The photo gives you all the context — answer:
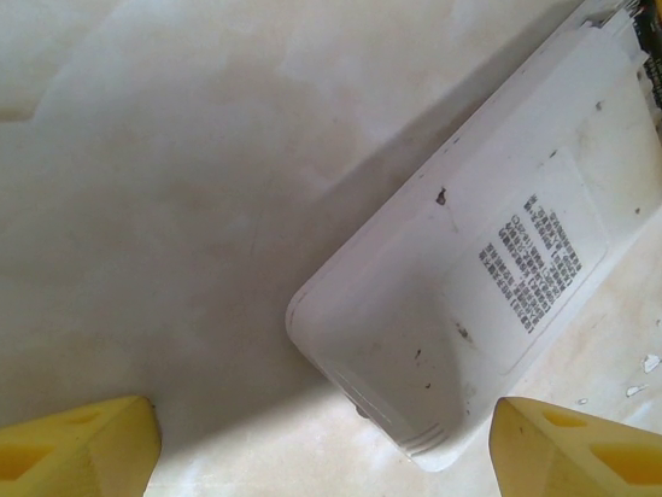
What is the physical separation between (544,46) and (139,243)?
0.331ft

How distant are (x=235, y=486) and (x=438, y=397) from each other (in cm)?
4.8

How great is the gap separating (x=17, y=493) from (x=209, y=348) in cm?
4.2

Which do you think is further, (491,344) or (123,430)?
(491,344)

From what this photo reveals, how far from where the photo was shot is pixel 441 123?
0.108 metres

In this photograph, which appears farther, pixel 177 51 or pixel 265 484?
pixel 265 484

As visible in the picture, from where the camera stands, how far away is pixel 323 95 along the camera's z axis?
0.095 metres

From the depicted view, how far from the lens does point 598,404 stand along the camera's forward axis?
0.152 m

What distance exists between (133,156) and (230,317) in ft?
0.118

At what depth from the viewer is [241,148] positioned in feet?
0.295

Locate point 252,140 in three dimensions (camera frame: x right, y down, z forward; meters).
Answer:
(-0.015, -0.021, 0.091)

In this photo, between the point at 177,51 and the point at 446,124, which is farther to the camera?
the point at 446,124

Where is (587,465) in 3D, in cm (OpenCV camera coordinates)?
(3.5, 3.0, 6.6)

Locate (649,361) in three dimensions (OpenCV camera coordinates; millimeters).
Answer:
(106, 37, 159)

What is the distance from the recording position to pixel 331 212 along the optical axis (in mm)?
100

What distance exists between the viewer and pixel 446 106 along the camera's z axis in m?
0.107

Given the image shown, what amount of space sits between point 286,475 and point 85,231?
0.070 metres

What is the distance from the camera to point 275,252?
97 mm

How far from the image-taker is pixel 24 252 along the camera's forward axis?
0.256ft

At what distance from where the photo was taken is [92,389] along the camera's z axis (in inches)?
3.42

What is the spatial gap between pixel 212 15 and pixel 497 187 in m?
0.063
